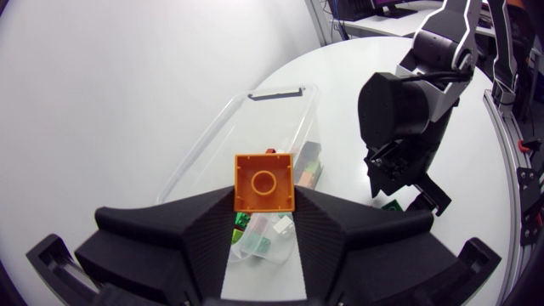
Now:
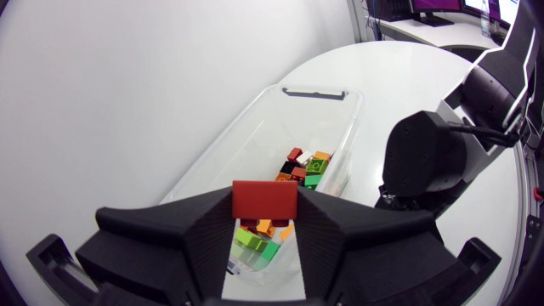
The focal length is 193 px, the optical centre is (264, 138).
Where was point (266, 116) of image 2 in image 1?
[236, 122]
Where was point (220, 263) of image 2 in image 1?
on the gripper
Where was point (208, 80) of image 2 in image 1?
[184, 98]
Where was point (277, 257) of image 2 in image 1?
[249, 231]
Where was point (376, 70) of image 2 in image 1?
[341, 68]
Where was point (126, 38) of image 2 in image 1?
[105, 65]
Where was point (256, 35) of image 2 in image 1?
[224, 51]
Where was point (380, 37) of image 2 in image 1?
[346, 38]
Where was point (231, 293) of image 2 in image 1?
[227, 292]
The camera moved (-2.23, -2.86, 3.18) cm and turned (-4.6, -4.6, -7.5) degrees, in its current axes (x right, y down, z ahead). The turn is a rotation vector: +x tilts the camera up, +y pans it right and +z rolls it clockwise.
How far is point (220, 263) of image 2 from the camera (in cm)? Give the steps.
In image 1: it moves with the camera, so can't triangulate
Depth ~ 6.7 cm
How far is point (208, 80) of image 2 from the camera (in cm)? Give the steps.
In image 1: (184, 98)
Lens distortion: too large to triangulate
Depth ~ 55.4 cm
